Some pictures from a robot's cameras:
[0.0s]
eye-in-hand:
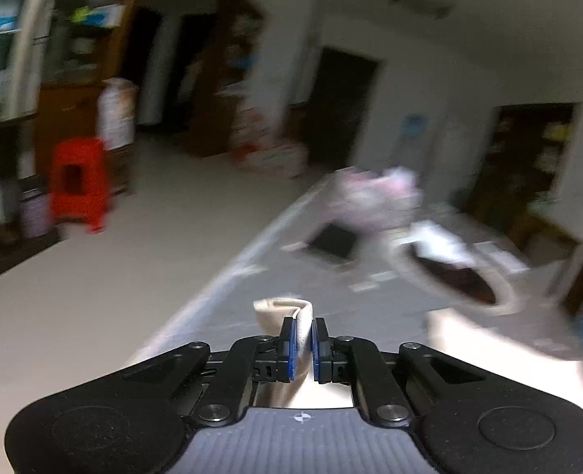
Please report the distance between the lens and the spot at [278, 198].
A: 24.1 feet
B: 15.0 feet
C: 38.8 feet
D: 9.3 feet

D: 9.3 feet

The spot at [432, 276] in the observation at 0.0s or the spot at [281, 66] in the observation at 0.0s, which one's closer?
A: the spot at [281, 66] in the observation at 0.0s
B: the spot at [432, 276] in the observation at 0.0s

B: the spot at [432, 276] in the observation at 0.0s

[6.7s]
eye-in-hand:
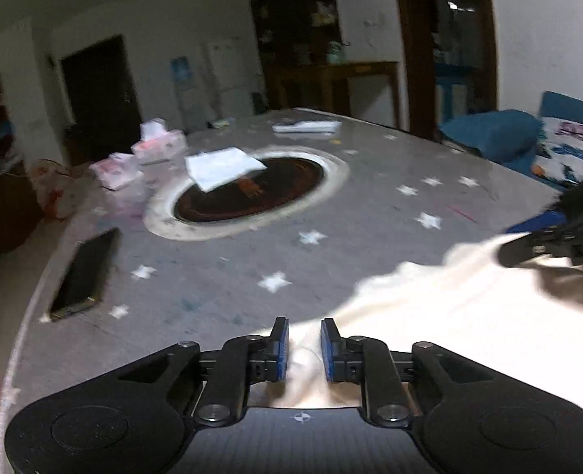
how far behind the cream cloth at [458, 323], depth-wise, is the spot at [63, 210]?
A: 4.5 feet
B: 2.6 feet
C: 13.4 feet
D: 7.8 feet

D: 7.8 feet

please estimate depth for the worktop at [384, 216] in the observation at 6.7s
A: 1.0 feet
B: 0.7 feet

A: 1.0 feet

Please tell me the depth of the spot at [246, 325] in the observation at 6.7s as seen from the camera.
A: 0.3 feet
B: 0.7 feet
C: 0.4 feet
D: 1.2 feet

B: 0.7 feet

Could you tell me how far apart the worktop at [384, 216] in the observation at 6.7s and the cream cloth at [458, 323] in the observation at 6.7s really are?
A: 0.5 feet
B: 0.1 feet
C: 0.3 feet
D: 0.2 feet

A: 0.5 feet

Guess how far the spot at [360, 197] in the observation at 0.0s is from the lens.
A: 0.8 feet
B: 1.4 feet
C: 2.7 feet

C: 2.7 feet

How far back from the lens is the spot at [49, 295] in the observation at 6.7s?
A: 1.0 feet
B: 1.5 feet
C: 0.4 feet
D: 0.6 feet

A: 1.0 feet

